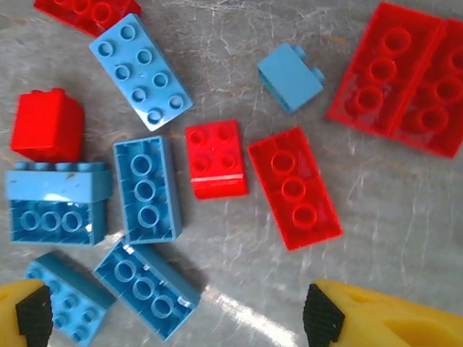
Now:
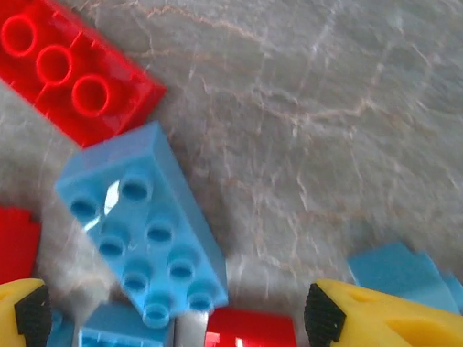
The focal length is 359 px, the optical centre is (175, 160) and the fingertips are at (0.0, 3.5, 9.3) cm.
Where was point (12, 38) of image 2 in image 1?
out of view
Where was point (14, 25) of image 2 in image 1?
out of view
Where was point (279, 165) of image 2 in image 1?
[209, 34]
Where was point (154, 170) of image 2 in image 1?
[135, 23]
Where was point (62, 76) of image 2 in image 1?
[85, 7]
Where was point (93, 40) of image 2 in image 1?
out of view
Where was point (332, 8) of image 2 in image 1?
out of view
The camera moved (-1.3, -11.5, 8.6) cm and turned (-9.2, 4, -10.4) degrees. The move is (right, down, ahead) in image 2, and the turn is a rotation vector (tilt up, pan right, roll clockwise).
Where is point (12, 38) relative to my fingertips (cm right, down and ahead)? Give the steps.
Same point in image 1: out of view, so can't triangulate
Estimated depth: about 12.0 cm
Right of the camera = (x - centre x) * depth / focal length = (12 - 175) * 12.0 / 359 = -5.4 cm
Down from the camera = (y - centre y) * depth / focal length = (38 - 160) * 12.0 / 359 = -4.1 cm
From the fingertips = (right, down, depth) - fingertips = (-5.4, -4.1, 12.0) - (0.0, 3.5, 9.3) = (-5.4, -7.6, 2.7) cm
Between the fingers? no
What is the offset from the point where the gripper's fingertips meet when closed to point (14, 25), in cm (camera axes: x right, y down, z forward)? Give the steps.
Same point in image 1: out of view, so can't triangulate
Estimated depth: about 11.9 cm
Right of the camera = (x - centre x) * depth / focal length = (14 - 175) * 11.9 / 359 = -5.3 cm
Down from the camera = (y - centre y) * depth / focal length = (25 - 160) * 11.9 / 359 = -4.5 cm
From the fingertips = (right, down, depth) - fingertips = (-5.3, -4.5, 11.9) - (0.0, 3.5, 9.3) = (-5.3, -8.0, 2.6) cm
Between the fingers? no
